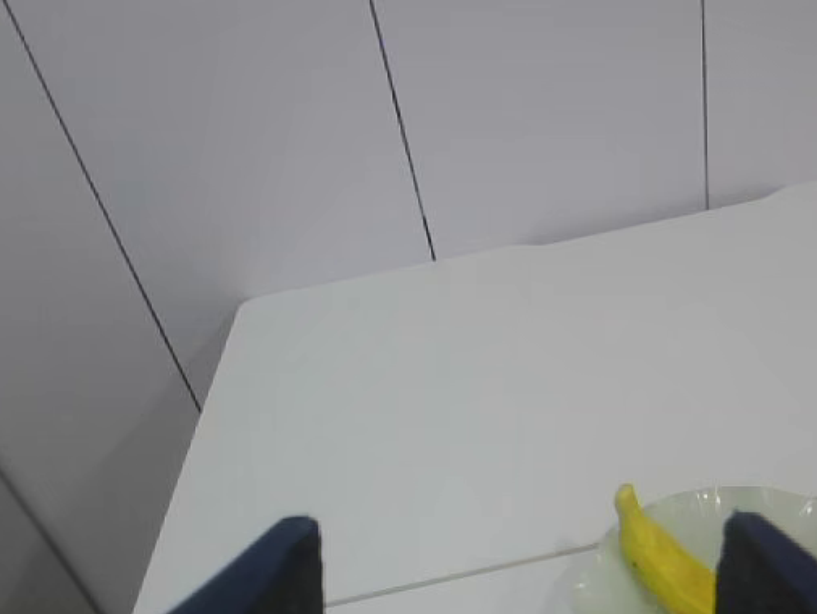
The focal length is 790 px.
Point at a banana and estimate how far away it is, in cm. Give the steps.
Location: (669, 572)
Edges: (645, 586), (684, 549)
Span in the image = √((684 − 645)² + (586 − 549)²) = 54 px
Physical span ≈ 3.7 cm
Depth = focal length × physical span ÷ span in the image = 790 × 3.7 ÷ 54 = 54.1 cm
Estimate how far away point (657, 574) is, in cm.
55.0
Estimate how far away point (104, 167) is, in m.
1.03
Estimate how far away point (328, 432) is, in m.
0.84
